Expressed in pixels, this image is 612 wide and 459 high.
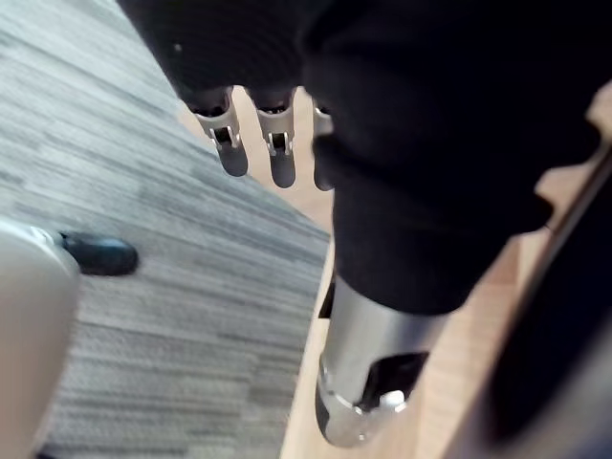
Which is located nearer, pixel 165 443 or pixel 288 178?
pixel 288 178

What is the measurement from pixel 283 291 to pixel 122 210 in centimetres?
37.0

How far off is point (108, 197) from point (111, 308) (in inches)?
7.97

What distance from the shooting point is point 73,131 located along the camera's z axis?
0.514 metres

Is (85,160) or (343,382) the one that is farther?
(85,160)

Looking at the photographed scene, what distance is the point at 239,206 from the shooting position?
657mm

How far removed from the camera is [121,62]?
56.2 centimetres

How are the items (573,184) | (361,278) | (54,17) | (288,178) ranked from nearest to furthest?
(361,278), (288,178), (573,184), (54,17)

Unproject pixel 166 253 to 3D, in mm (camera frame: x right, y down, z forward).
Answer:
(-293, 32, 575)

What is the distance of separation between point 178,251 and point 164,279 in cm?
5.9

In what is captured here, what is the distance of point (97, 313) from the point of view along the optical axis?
51.1 cm

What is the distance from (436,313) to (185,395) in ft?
2.140

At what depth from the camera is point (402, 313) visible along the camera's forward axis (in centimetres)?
6.1

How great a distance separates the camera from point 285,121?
0.496 ft

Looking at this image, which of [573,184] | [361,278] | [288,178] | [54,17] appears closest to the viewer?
[361,278]

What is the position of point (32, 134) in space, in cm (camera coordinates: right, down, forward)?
(-47.7, -17.4, 48.5)

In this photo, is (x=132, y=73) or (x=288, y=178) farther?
(x=132, y=73)

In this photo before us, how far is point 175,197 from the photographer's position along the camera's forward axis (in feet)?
1.940

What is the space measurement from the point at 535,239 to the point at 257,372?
58.1 centimetres

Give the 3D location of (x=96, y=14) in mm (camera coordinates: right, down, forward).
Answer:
(-416, -425, 546)

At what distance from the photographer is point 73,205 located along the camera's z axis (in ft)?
1.664

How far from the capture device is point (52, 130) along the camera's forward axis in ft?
1.638

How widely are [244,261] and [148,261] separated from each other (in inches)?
7.37
